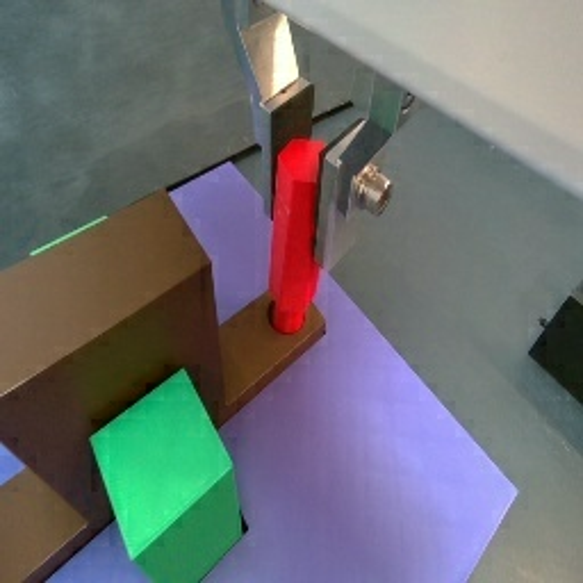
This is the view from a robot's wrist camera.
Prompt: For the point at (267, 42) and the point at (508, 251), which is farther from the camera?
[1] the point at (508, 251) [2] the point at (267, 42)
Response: [1]

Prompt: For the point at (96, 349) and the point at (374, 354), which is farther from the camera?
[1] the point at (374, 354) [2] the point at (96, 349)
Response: [1]

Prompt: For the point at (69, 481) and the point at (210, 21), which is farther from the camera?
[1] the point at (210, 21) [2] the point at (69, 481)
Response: [1]

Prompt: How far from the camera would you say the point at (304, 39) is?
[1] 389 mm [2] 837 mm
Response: [1]

